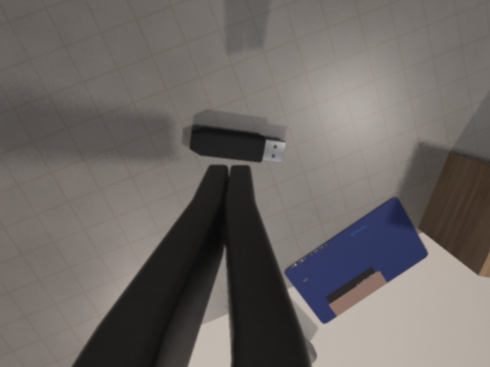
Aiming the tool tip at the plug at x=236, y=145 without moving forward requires 0.000m right and 0.003m up.
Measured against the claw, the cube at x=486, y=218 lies right.
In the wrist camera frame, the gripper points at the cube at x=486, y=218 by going down.
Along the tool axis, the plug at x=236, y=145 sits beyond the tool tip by 0.051m.
